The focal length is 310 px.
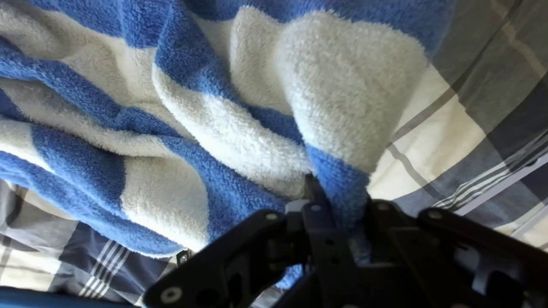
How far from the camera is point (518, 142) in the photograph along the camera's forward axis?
34.8cm

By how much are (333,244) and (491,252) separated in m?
0.05

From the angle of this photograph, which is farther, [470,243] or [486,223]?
[486,223]

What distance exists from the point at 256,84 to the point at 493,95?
10.76 inches

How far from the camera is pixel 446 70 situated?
29.8 cm

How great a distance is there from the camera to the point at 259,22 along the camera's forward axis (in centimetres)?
16.2

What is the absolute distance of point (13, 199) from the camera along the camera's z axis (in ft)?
1.37

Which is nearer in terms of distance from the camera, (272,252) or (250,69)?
(272,252)

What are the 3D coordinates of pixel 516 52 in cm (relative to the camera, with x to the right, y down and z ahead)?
(22.8, -9.8, 29.8)

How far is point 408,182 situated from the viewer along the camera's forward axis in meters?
0.37

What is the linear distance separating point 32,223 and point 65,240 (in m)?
0.05

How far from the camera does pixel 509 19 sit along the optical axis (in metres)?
0.29

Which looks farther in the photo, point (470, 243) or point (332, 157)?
point (332, 157)

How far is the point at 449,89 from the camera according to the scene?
12.15 inches

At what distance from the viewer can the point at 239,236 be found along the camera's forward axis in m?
0.11

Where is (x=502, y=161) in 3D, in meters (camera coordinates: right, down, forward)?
(0.260, 0.006, 0.362)

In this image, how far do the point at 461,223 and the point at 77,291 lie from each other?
0.69m

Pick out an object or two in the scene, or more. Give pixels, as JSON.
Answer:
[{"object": "towel", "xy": [350, 86]}]
